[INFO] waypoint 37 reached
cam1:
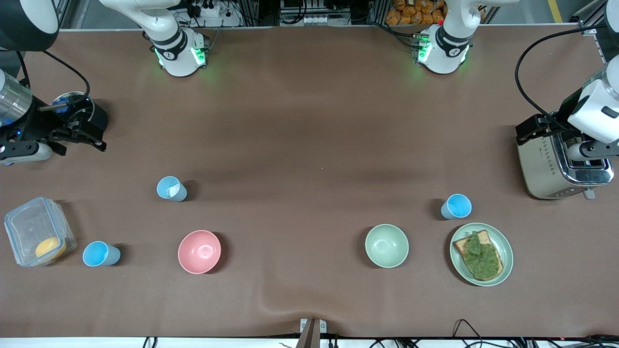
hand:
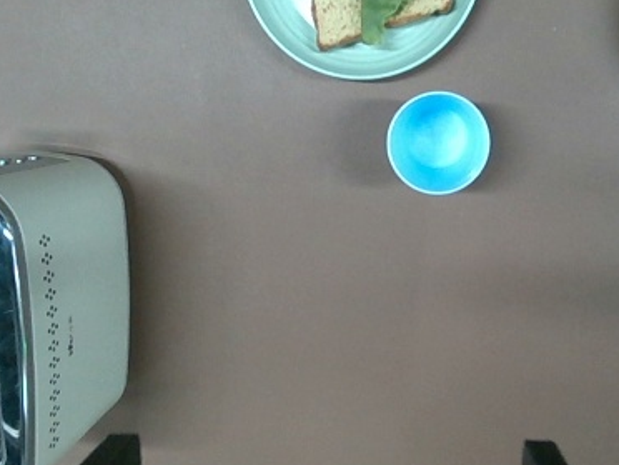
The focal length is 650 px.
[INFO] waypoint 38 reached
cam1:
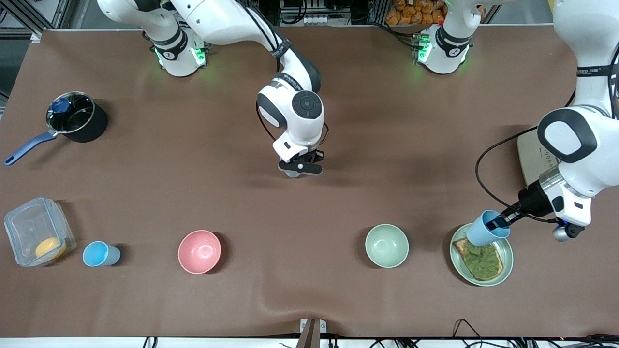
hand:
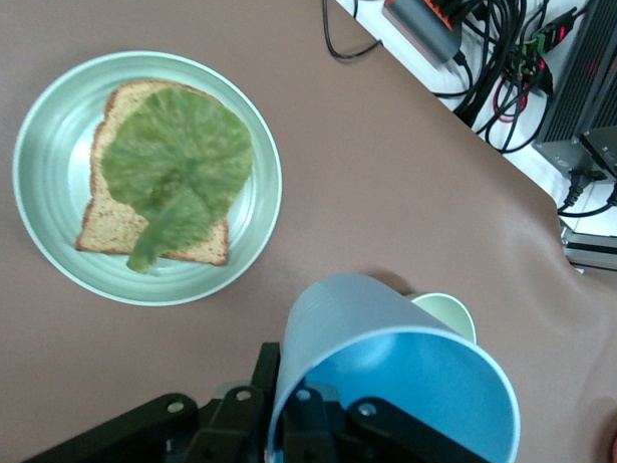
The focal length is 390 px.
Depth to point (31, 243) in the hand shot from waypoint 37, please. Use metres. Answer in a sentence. Point (31, 243) in the hand shot from waypoint 37 lies at roughly 0.466 m from the camera.
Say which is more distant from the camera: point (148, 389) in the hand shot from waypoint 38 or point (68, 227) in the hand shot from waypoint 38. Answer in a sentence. Between point (148, 389) in the hand shot from waypoint 38 and point (68, 227) in the hand shot from waypoint 38, the one lying at greater depth is point (148, 389) in the hand shot from waypoint 38.
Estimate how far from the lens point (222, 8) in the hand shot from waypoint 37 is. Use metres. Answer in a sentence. The distance between the camera and point (222, 8) in the hand shot from waypoint 37 comes out to 0.568 m.
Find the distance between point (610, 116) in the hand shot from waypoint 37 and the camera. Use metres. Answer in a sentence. The z-distance from the camera to point (610, 116) in the hand shot from waypoint 37 is 0.528 m.
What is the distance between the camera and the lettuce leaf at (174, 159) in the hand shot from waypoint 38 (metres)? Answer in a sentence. From the look of it, the lettuce leaf at (174, 159) in the hand shot from waypoint 38 is 0.306 m from the camera.
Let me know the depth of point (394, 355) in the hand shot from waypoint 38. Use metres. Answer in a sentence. Point (394, 355) in the hand shot from waypoint 38 has a depth from the camera of 0.198 m.
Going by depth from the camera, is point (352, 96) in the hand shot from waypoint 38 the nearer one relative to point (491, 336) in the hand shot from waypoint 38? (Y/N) Y
